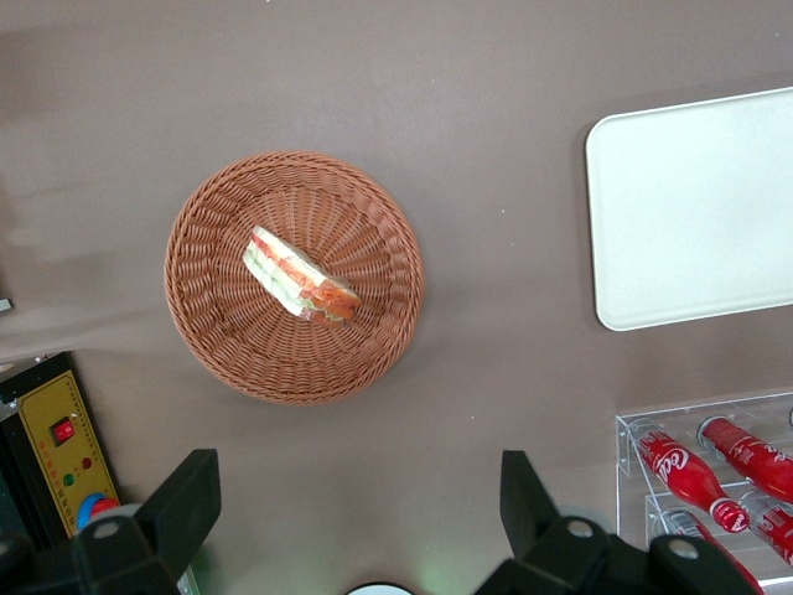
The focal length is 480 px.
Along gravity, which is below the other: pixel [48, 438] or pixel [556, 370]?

pixel [556, 370]

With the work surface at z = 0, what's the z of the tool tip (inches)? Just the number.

17.6

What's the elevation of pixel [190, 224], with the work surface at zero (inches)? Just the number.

1.8

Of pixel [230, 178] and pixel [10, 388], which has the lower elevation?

pixel [230, 178]

